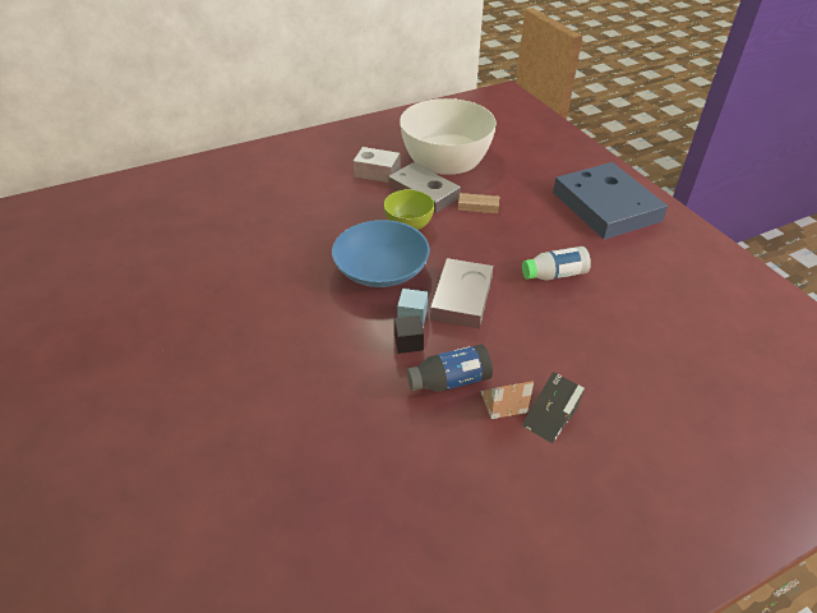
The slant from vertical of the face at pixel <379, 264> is 90°.
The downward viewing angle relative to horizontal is 44°.
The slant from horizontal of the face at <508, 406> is 90°.
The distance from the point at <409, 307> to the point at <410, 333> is 0.053m.
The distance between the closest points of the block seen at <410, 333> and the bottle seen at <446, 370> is 0.040m.
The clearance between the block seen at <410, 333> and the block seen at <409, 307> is 0.011m.
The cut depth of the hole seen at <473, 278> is 0.003m.
